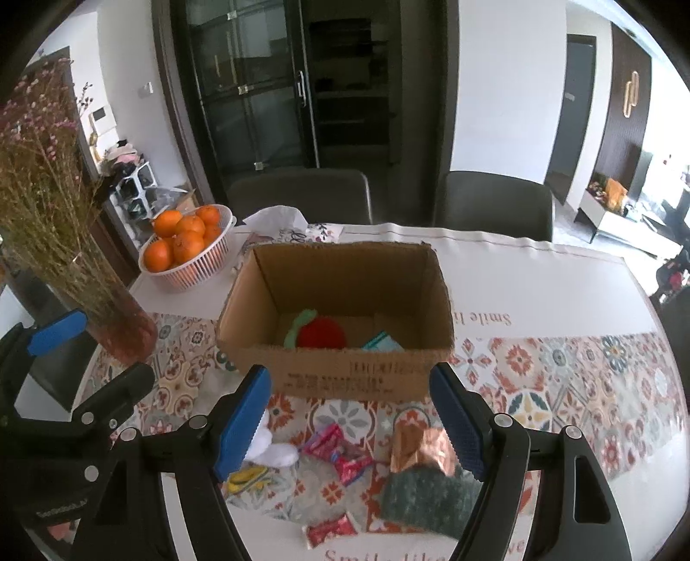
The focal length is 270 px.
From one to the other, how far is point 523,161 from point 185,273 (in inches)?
62.39

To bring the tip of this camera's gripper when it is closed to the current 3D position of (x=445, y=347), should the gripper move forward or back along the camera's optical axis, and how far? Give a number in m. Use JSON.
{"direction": "forward", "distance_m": 0.112}

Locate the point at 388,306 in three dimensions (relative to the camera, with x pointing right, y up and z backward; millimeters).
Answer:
(60, -14, -405)

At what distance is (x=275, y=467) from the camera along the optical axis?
0.937ft

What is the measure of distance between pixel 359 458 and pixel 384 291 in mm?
228

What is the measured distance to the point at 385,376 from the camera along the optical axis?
26.1cm

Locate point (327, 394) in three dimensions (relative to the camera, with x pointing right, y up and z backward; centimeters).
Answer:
(-2.8, -12.4, -32.4)

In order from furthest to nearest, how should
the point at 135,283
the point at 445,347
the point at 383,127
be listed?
the point at 383,127
the point at 135,283
the point at 445,347

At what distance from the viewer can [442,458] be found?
258 millimetres

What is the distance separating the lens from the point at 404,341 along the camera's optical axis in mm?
391

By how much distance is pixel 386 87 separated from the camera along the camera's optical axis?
1.144 meters

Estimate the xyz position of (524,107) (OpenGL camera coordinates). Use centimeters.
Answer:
(87.3, 94.4, -84.9)

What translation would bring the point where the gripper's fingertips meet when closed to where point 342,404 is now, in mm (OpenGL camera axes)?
(-10, -110, -213)

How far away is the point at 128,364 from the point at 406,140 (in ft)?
5.343

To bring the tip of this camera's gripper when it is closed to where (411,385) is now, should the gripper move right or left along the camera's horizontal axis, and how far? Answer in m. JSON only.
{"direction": "right", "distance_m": 0.069}

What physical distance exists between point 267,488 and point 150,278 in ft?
1.895

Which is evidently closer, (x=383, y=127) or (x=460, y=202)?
(x=460, y=202)

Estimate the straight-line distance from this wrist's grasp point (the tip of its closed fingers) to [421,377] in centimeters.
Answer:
15.9

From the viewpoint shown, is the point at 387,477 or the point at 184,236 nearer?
the point at 387,477

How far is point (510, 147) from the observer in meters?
1.044

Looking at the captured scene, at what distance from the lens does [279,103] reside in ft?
3.677

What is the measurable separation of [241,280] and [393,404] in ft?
0.833

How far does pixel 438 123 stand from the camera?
1196 millimetres

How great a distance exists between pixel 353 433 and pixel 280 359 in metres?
0.153

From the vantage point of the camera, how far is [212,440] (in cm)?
6.5

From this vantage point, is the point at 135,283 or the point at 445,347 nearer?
the point at 445,347

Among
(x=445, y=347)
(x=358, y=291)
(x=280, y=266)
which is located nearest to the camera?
(x=445, y=347)
